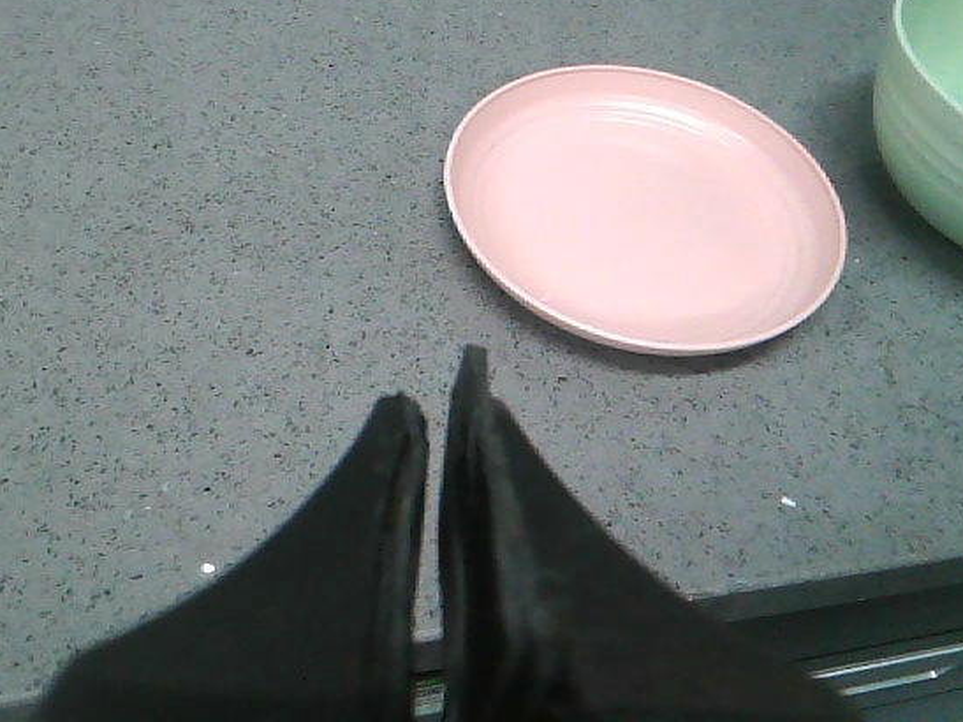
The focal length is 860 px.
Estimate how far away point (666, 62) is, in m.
0.545
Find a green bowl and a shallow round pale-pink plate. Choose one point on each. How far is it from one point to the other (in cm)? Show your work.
Green bowl: pixel (948, 57), depth: about 49.2 cm
Shallow round pale-pink plate: pixel (631, 201), depth: about 45.3 cm
Gap in the image plane: about 20.4 cm
Depth gap = 49.2 - 45.3 = 3.9 cm
Total distance = sqrt(gap in the image plane^2 + depth gap^2) = sqrt(20.4^2 + 3.9^2) = 20.8 cm
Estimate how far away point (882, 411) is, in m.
0.382
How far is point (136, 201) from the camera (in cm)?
43.0
